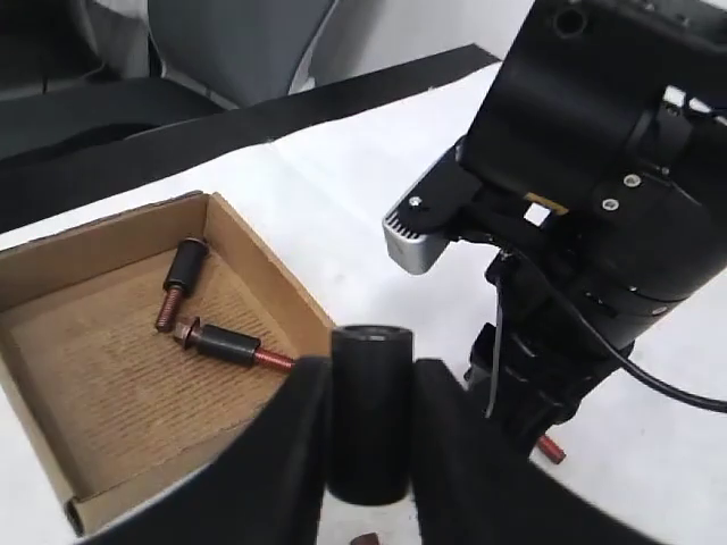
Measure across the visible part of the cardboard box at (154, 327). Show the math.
Real size ≈ 15.7 cm
Endpoints: (15, 411), (274, 255)
Size in pixels = sqrt((274 - 15)^2 + (411 - 255)^2) = 302 px
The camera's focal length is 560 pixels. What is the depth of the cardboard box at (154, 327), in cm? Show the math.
Distance from the camera = focal length * real size / size in pixels = 560 * 15.7 / 302 = 29.1 cm
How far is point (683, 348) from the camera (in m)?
0.43
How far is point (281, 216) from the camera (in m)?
0.44
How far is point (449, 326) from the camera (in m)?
0.40
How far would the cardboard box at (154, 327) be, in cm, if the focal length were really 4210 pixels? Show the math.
Distance from the camera = focal length * real size / size in pixels = 4210 * 15.7 / 302 = 218.9 cm
